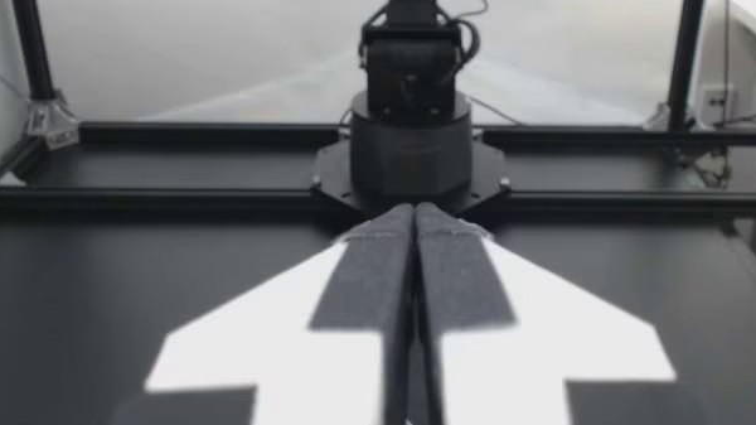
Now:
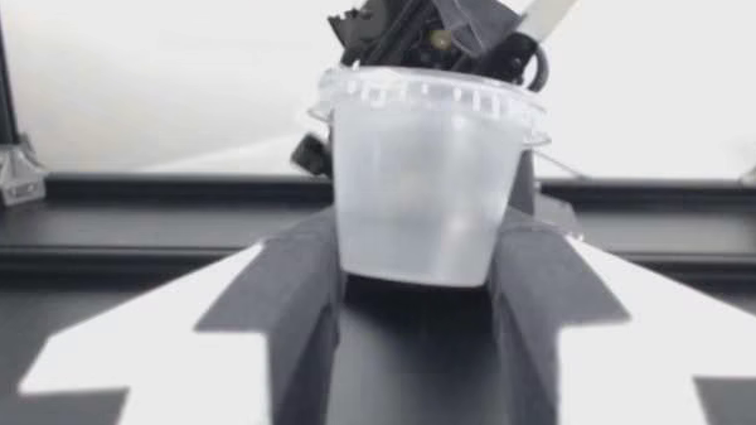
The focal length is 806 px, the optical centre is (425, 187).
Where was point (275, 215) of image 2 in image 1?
[271, 158]
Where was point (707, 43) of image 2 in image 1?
[619, 15]
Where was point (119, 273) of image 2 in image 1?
[156, 209]
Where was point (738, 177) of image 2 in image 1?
[640, 124]
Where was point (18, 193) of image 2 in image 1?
[57, 140]
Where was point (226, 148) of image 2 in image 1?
[226, 98]
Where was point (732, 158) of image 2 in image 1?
[635, 105]
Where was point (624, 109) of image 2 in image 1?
[552, 67]
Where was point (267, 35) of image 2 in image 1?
[259, 7]
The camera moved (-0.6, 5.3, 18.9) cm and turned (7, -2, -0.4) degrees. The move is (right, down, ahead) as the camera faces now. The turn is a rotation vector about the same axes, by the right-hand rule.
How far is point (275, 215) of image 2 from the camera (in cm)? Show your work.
In image 1: (271, 158)
Lens distortion: small
Without the rotation = (271, 158) rotated by (-7, 2, 0.4) degrees = (299, 256)
Disparity in y = 256 - 215 = 41 px
Pixels from centre = 256 - 187 = 69 px
Depth = (focal length · move down - pixels from centre · move ahead) / disparity = (806 · 5.3 - 69 · 18.9) / 41 = (4271.8 - 1304.1) / 41 = 2967.7 / 41 = 72.4 cm
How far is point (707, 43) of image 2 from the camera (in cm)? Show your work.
In image 1: (619, 15)
Lens distortion: small
Without the rotation = (619, 15) rotated by (-7, 2, 0.4) degrees = (646, 116)
Disparity in y = 116 - 43 = 73 px
Pixels from centre = 116 - 187 = -71 px
Depth = (focal length · move down - pixels from centre · move ahead) / disparity = (806 · 5.3 - (-71) · 18.9) / 73 = (4271.8 - (-1341.9)) / 73 = 5613.7 / 73 = 76.9 cm
